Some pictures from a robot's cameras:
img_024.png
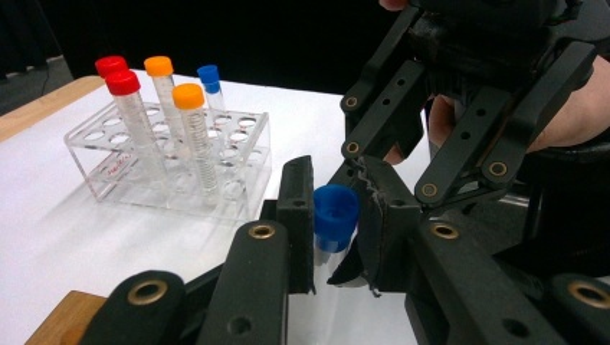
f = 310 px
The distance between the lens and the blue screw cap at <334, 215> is 9.3 cm.
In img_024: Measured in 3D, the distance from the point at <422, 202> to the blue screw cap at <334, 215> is 3.5 cm.
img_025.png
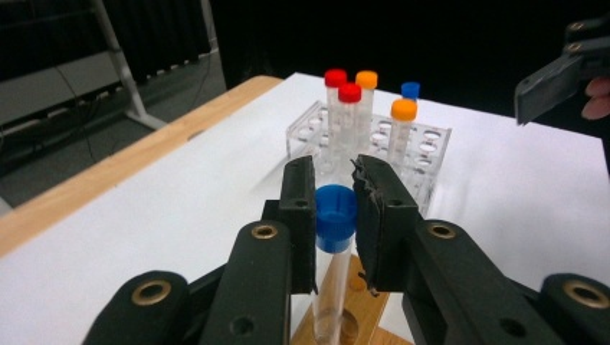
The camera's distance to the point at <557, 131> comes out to 44.1 cm.
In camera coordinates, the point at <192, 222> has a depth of 32.8 cm.
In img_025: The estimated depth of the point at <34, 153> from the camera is 154.2 cm.
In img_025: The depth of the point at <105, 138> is 163.0 cm.
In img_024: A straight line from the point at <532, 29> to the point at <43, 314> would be 31.8 cm long.
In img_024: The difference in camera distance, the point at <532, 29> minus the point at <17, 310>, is -10.9 cm.
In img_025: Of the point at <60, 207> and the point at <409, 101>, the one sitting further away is the point at <60, 207>.
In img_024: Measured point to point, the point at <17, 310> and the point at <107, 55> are 129.3 cm apart.
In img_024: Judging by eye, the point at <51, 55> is 213.6 cm from the camera.
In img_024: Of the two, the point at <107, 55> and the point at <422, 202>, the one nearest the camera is the point at <422, 202>.
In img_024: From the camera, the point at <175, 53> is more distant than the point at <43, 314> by 87.9 cm.
